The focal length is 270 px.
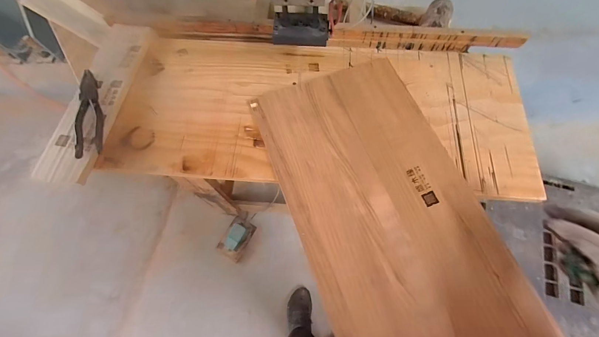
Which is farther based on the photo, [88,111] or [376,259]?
[88,111]

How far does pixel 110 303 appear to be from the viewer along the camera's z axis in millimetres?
1092

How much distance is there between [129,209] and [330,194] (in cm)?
113.8

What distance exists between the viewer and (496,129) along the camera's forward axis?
50.0 cm

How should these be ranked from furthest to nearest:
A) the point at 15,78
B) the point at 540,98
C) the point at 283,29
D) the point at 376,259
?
the point at 540,98 → the point at 15,78 → the point at 283,29 → the point at 376,259

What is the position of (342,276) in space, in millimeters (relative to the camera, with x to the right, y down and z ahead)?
(65, 165, 406)

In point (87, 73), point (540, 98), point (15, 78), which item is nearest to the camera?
point (87, 73)

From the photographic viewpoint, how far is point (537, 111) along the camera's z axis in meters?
1.406

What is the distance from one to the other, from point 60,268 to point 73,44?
0.891 meters

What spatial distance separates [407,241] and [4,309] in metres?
1.661

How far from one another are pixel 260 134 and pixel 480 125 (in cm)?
41.6

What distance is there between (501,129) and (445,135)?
10.3 cm

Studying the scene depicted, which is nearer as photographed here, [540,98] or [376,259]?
[376,259]

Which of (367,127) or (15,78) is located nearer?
(367,127)

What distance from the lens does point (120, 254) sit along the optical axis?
3.806ft

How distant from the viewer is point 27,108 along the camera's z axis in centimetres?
118.8

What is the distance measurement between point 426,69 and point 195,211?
3.666 ft

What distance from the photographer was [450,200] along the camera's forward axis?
0.445m

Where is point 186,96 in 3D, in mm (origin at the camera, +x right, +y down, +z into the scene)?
(-231, -147, 543)

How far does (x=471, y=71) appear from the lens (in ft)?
1.793

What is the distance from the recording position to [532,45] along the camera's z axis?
151.2cm

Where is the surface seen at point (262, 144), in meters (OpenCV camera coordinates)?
(-0.069, -0.045, 0.499)

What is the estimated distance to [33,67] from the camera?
115.8cm
